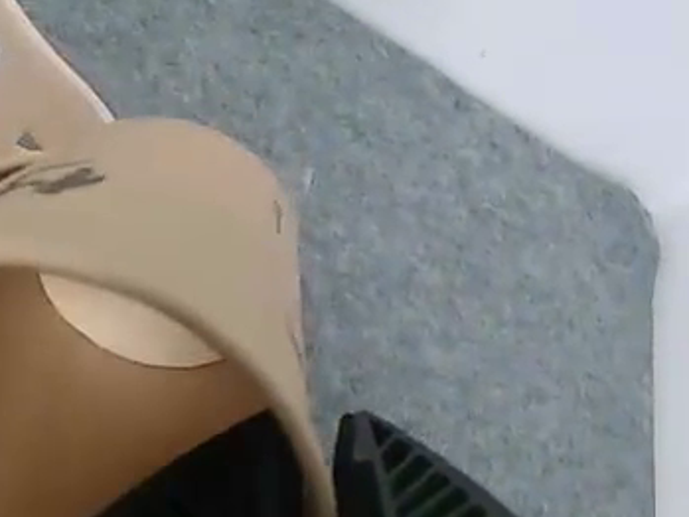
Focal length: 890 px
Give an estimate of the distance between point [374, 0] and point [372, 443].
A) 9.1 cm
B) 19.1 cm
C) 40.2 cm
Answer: C) 40.2 cm
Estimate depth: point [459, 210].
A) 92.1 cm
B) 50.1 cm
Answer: B) 50.1 cm
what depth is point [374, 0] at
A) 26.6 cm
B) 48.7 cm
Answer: B) 48.7 cm
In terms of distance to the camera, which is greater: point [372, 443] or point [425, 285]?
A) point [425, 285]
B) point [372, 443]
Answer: A) point [425, 285]
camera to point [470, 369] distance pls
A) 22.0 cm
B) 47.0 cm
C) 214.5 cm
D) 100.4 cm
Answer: B) 47.0 cm
